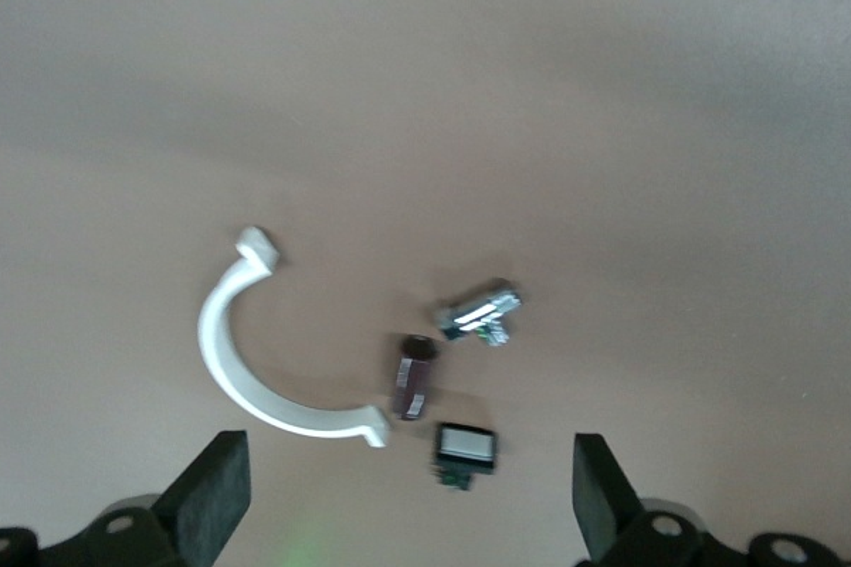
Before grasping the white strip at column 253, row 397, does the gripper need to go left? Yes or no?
yes
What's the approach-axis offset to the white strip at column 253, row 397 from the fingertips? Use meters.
0.266 meters
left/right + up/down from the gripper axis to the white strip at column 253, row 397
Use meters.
0.143 meters to the left / 0.074 meters down
